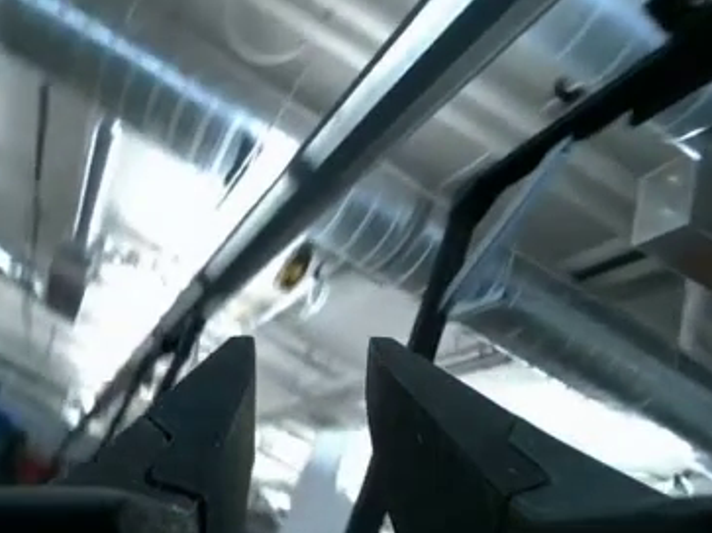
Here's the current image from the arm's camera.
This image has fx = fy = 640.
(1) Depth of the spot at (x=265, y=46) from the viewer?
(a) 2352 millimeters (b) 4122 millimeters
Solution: a
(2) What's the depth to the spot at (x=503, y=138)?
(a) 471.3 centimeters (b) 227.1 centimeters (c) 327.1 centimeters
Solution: b
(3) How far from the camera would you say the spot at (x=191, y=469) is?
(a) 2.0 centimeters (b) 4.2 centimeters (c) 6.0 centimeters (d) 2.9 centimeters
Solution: c
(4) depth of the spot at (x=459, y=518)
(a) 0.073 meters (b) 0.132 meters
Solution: a
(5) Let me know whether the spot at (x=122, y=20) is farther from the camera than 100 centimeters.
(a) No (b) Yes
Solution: b
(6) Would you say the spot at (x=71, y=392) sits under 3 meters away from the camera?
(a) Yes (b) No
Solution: b
